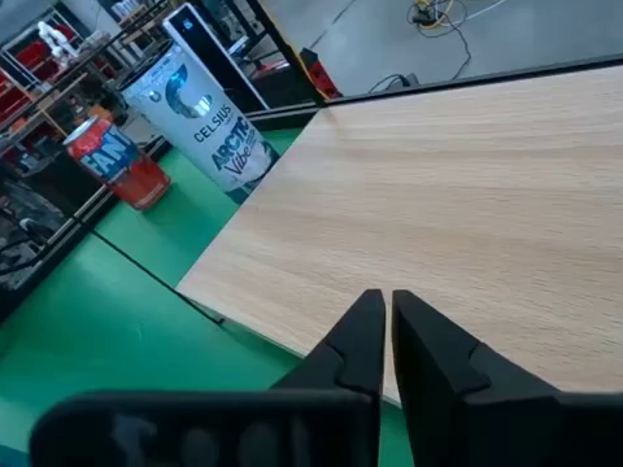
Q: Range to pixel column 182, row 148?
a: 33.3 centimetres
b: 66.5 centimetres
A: a
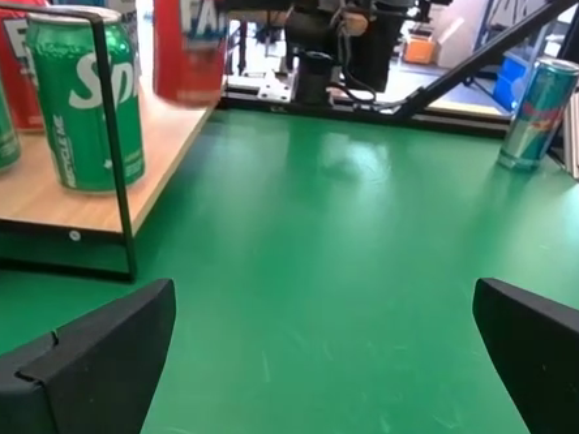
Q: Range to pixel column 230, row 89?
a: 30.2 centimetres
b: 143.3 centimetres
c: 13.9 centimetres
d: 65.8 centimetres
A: d
